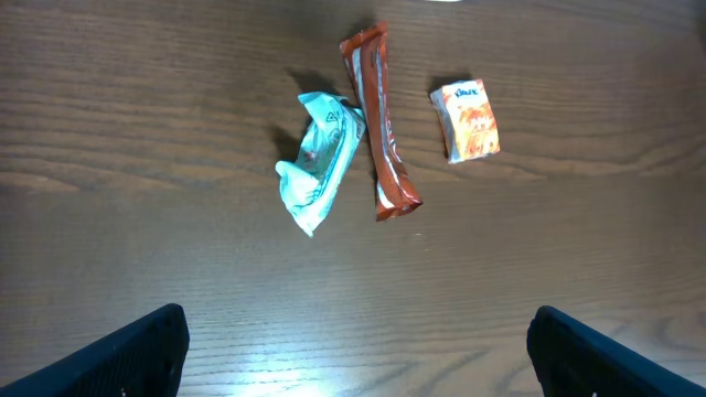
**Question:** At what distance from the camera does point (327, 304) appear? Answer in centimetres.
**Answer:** I'd say 33.3 centimetres.

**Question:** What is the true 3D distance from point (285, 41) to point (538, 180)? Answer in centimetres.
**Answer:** Around 30.4 centimetres.

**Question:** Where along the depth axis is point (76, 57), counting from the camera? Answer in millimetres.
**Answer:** Approximately 282 millimetres.

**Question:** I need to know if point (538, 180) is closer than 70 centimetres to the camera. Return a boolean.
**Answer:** True

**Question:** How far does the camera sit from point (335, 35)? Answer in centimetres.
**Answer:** 33.9 centimetres, roughly.

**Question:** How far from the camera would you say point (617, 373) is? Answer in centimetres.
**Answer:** Approximately 6.5 centimetres.

